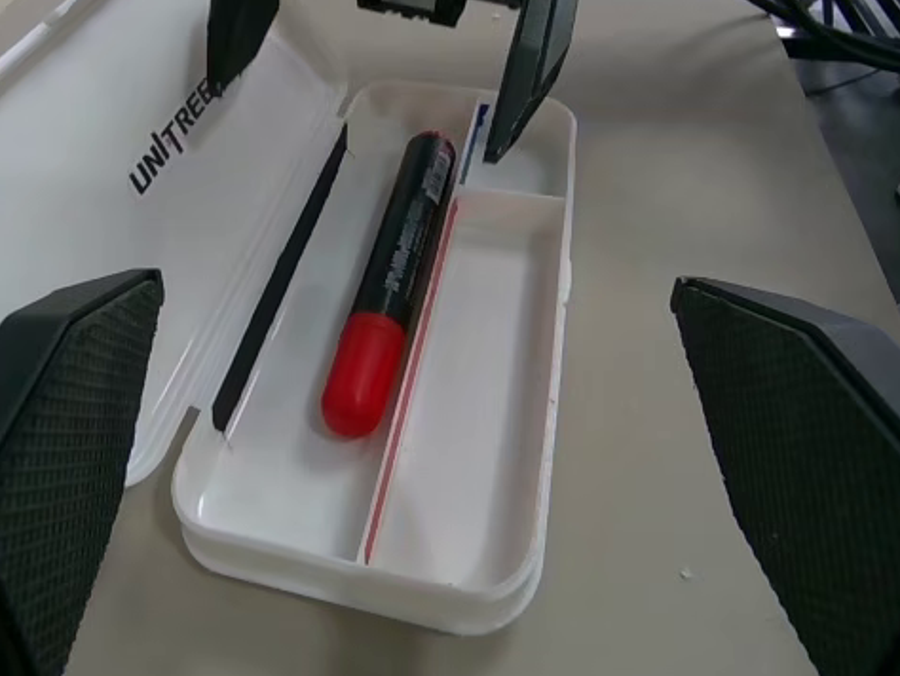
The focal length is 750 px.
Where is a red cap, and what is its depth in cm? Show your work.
Location: (359, 386)
Edges: (333, 366), (393, 384)
Size in the image = sqrt((393 - 333)^2 + (384 - 366)^2) = 63 px
Physical size ≈ 1.7 cm
Depth = focal length * physical size / size in the image = 750 * 1.7 / 63 = 20.2 cm
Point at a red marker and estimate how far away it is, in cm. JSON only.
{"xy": [373, 344], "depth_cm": 21.3}
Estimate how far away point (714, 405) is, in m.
0.092
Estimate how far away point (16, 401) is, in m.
0.063
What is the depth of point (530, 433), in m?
0.198
